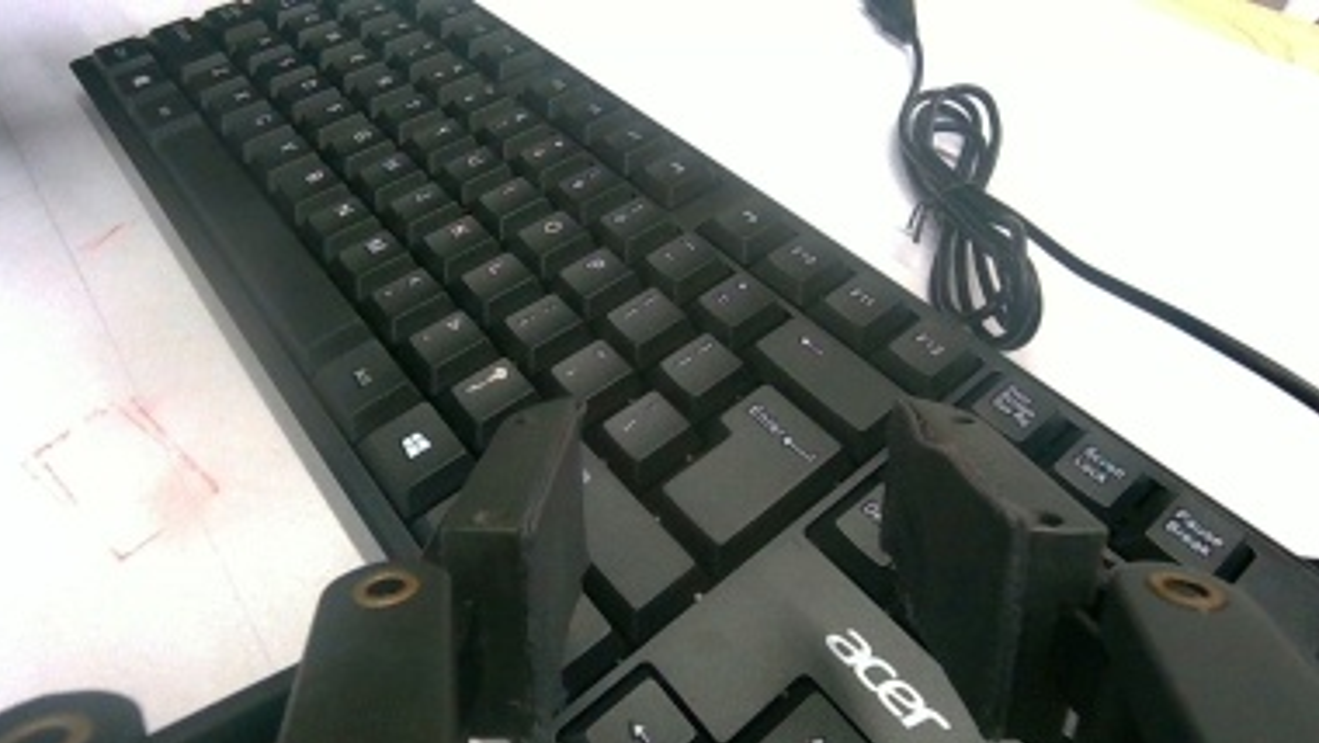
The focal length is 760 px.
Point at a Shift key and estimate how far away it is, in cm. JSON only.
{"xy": [758, 477], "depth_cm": 14.4}
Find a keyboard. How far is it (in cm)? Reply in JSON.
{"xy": [477, 251], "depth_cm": 18.5}
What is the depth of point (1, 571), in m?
0.154
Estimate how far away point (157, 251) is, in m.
0.216
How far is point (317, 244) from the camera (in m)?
0.192
